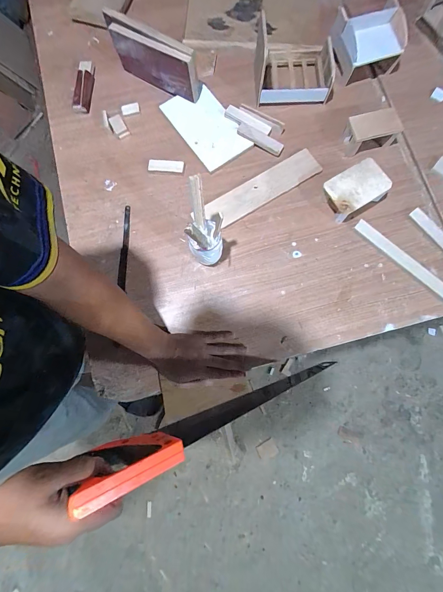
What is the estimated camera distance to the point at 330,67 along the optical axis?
67.8 cm

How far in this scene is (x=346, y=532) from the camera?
1136 mm

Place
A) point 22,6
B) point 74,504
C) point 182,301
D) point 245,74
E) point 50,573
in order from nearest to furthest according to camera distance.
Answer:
point 74,504 < point 182,301 < point 245,74 < point 50,573 < point 22,6

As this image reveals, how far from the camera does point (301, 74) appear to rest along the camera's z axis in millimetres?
707

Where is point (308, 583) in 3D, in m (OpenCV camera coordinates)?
(0.344, 1.138, 1.119)

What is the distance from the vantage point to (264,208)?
620mm

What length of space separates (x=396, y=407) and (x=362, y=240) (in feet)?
3.191

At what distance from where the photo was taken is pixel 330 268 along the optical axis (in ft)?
1.958

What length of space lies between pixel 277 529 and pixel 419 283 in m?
1.143

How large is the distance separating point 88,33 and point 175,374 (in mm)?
844

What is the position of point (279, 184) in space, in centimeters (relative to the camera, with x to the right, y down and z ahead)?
(13.0, -24.7, 62.7)

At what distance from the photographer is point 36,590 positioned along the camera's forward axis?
1.112 m

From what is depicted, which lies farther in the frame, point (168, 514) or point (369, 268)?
point (168, 514)

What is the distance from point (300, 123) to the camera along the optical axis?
663 mm

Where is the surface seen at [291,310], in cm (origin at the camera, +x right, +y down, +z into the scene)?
(14.4, 2.9, 58.0)

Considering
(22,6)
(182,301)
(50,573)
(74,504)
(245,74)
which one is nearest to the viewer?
(74,504)

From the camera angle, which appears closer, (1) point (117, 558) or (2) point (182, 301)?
(2) point (182, 301)

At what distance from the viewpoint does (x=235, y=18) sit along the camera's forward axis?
0.704 metres

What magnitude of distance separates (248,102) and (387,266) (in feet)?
1.569

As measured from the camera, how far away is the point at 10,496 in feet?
0.838

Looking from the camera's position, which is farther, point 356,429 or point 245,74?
point 356,429

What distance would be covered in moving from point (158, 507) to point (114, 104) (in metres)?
1.422

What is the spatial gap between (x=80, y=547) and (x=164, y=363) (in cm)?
120.3
